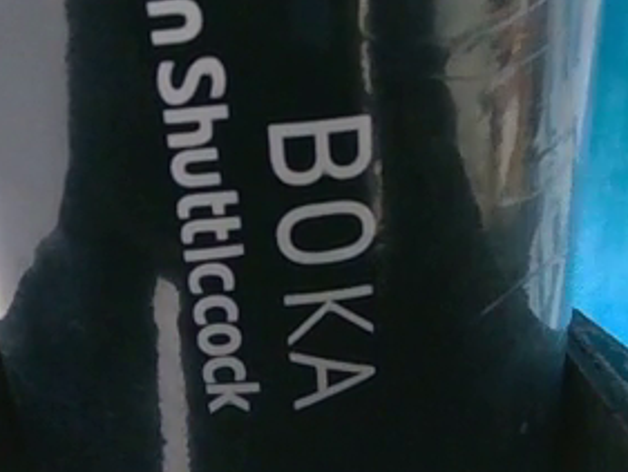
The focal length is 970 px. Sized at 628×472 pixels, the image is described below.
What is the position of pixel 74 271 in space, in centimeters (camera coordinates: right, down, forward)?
(-2.0, 0.3, 8.3)

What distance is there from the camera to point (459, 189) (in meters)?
0.080

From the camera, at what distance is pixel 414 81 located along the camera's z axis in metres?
0.073

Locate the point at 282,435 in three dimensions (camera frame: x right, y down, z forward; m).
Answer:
(-0.003, 0.018, 0.088)

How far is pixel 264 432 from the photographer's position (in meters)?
0.088

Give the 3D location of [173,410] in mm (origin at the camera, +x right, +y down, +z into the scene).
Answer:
(-13, 16, 88)

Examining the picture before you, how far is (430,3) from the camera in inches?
2.77

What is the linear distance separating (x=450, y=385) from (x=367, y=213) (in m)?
0.022

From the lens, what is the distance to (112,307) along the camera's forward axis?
0.274ft

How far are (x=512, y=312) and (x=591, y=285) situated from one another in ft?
0.305

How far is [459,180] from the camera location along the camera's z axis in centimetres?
7.9

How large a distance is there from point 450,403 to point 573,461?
1.05 inches

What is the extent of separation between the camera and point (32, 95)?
75 millimetres

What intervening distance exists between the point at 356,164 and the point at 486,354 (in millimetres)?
26

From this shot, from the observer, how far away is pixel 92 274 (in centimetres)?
8.2

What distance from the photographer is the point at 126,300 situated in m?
0.083

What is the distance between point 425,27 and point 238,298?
0.089ft
